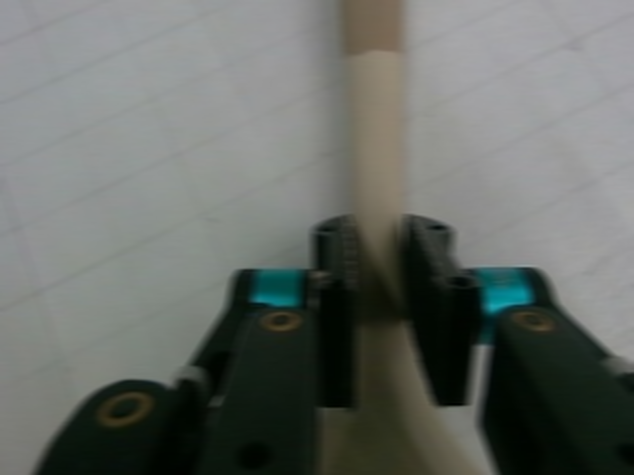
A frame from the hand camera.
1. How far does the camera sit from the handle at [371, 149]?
0.106 m
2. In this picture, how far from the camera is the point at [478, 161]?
0.115 m
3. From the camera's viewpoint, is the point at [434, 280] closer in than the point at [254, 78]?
yes
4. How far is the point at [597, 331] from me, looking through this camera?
0.103 m
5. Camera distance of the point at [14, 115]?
0.128 m
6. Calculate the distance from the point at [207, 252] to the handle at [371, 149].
0.050 m
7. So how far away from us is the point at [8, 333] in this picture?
0.113 m
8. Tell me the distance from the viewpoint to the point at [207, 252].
0.114 m
